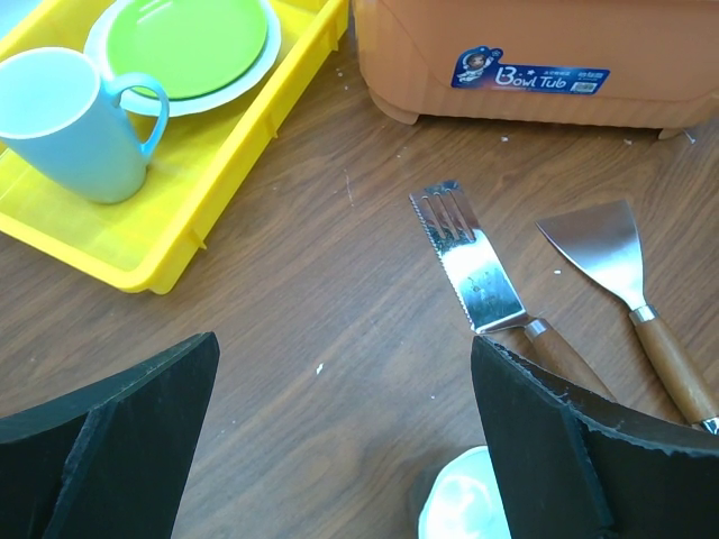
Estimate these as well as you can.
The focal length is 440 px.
Find the real distance, not the image one, between the spot at column 393, row 310 and the spot at column 695, row 347. [centimeters] Format: JSON
=> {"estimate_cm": 24.4}
Camera distance of the spot at column 32, row 368 in centimeters? Format: JSON
=> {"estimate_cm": 33.3}
From this vantage point, how far off is the spot at column 473, row 201 in centimeters? Format: JSON
=> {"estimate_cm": 39.3}
what depth is the spot at column 415, row 136 at
[centimeters] Format: JSON
=> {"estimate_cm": 41.9}
Checking: how far is the spot at column 695, row 347 from my camera right now in centimeters? Format: JSON
=> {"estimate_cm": 34.6}
camera to the spot at column 608, row 48 distance pls
[centimeters] Format: JSON
=> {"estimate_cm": 31.2}
farther from camera: the spot at column 118, row 396 than the spot at column 393, row 310? Format: JSON
=> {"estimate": false}
